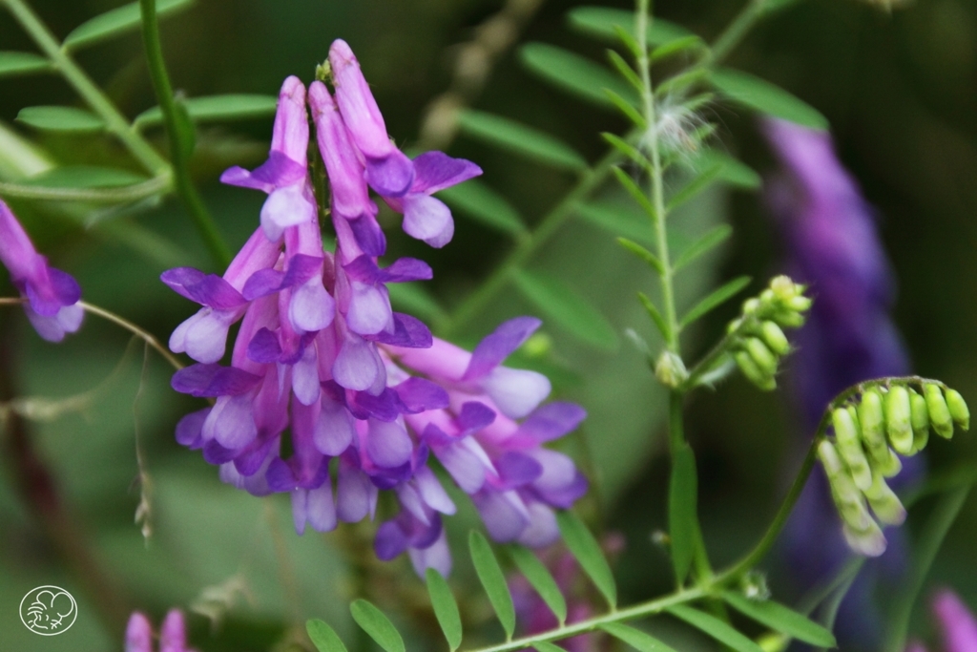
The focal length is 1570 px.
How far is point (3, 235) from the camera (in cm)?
18.7
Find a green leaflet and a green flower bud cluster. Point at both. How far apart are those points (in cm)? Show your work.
Green leaflet: pixel (216, 109), depth ≈ 23.0 cm
Green flower bud cluster: pixel (879, 452), depth ≈ 18.2 cm
Gap in the image plane ≈ 9.7 cm
Depth gap = 23.0 − 18.2 = 4.8 cm
Total distance = √(gap in the image plane² + depth gap²) = √(9.7² + 4.8²) = 10.8 cm
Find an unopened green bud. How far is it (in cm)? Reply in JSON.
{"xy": [851, 447], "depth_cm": 18.3}
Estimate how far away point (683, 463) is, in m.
0.204
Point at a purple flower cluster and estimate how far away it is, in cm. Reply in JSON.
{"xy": [362, 350], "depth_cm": 17.7}
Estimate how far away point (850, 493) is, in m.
0.188
